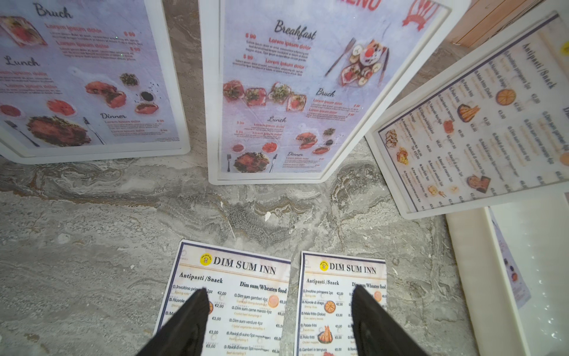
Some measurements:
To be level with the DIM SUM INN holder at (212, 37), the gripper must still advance 0.080 m.
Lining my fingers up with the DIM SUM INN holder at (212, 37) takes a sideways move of 0.040 m to the left.
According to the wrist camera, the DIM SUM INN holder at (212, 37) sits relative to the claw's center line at 0.106 m up.
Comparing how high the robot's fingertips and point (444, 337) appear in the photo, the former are higher.
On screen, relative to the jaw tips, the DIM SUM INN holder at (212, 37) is higher.
